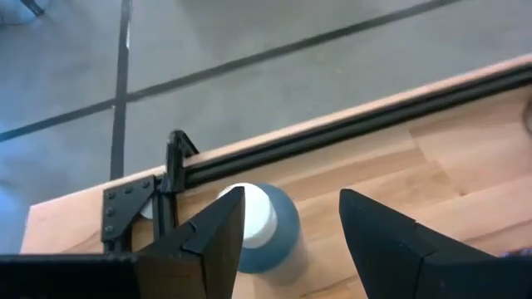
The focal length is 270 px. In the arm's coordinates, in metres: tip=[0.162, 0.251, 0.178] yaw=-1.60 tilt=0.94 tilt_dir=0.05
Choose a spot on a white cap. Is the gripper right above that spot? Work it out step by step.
White cap: pixel (261, 217)
Where the gripper would land: (297, 236)
Error right in the image ≈ -0.015 m
Error up in the image ≈ -0.001 m
Image right, in the arm's axes = (cos(yaw), sin(yaw)) = (cos(-1.60), sin(-1.60)) = (-0.029, -1.000)
Image up, in the arm's axes = (-sin(yaw), cos(yaw)) = (1.000, -0.029)
Move = error right · image right + error up · image up = -0.015 · (-0.029, -1.000) + (-0.001) · (1.000, -0.029) = (-0.001, 0.015) m
New position = tip + move = (0.162, 0.251) + (-0.001, 0.015) = (0.161, 0.266) m
Distance to move = √((-0.001)² + 0.015²) = 0.015 m
Lined up (within 0.02 m)? 0.015 < 0.02, so yes
